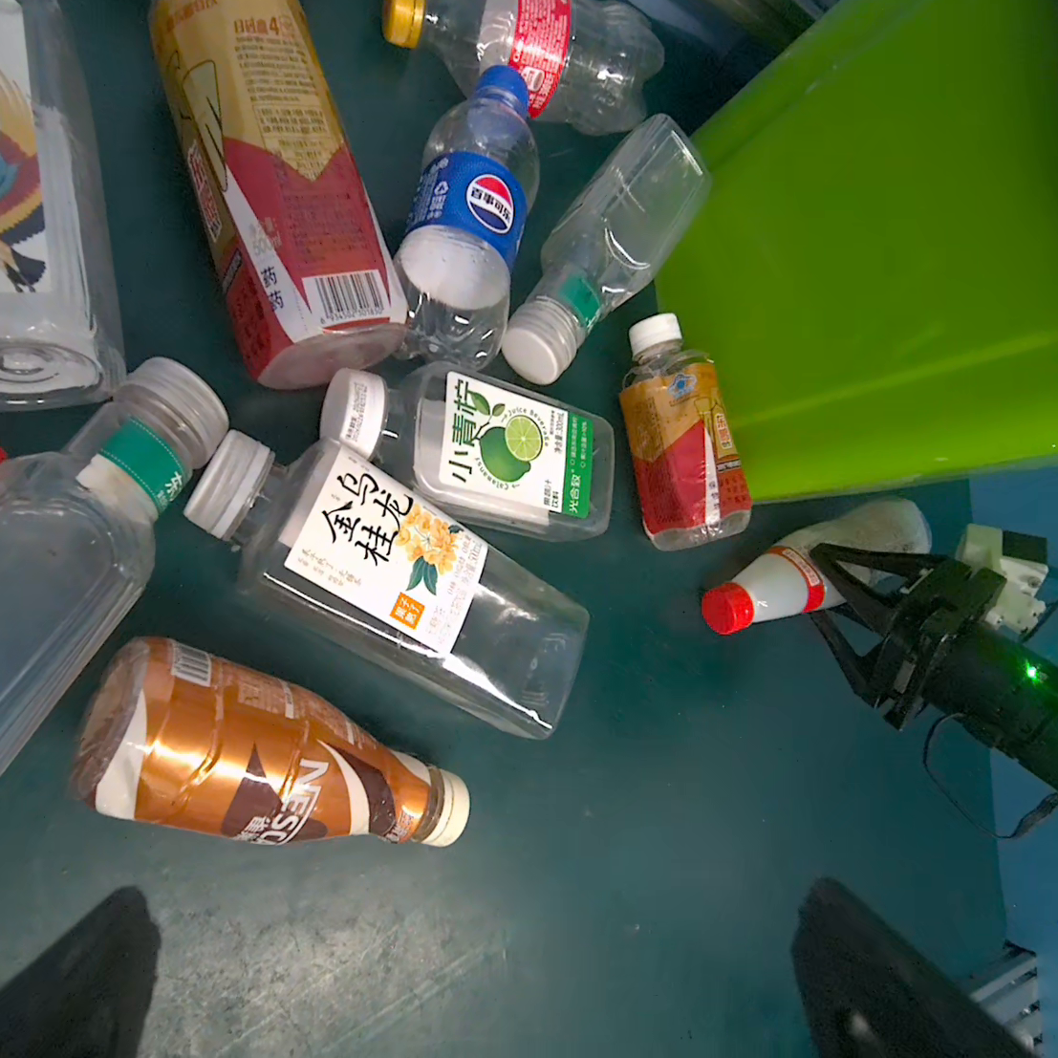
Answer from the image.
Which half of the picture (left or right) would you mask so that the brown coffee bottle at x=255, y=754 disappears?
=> left
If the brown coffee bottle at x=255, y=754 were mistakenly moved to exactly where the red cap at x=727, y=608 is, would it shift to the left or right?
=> right
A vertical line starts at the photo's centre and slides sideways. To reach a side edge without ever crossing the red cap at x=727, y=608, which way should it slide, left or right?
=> left
